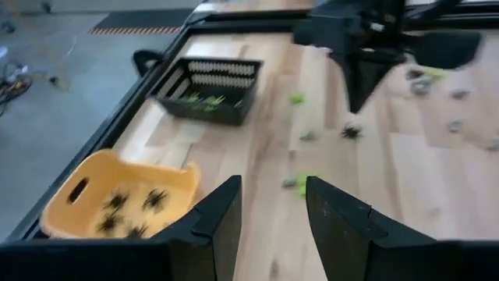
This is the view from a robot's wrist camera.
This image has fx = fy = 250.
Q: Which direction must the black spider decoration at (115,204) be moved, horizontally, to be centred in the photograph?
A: Right.
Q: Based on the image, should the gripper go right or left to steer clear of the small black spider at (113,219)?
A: Right.
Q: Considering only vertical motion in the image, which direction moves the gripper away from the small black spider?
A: Up.
